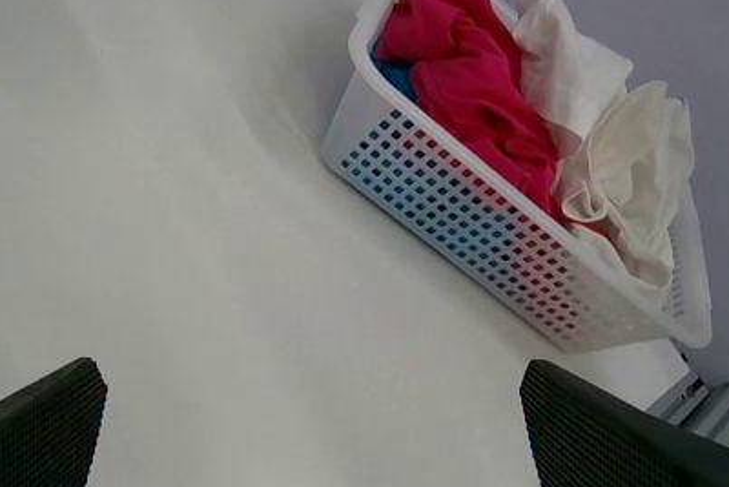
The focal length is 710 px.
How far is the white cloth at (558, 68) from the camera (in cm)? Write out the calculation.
Real size ≈ 8.9 cm
Edges: (514, 23), (602, 113)
Size in pixels = √((602 - 514)² + (113 - 23)²) = 126 px
Distance from the camera = focal length · real size / size in pixels = 710 · 8.9 / 126 = 50.2 cm
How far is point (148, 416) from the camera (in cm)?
35.9
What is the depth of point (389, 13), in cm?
53.0
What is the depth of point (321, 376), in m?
0.437
